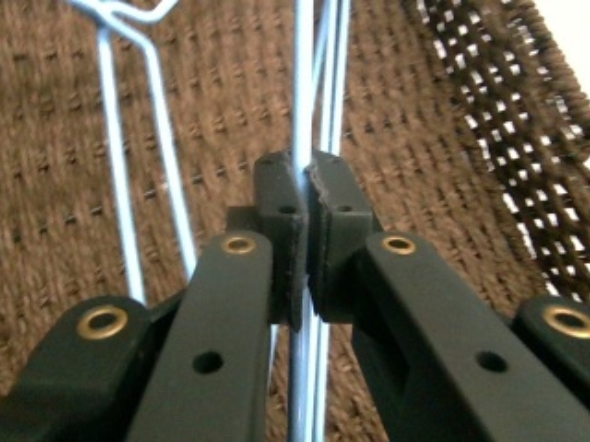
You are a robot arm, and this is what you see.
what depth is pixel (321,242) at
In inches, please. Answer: 3.4 inches.
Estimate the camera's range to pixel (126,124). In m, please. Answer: 0.174 metres.
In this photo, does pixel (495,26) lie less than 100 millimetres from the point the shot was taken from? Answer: No.
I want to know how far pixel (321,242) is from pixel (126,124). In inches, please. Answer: 5.1 inches.
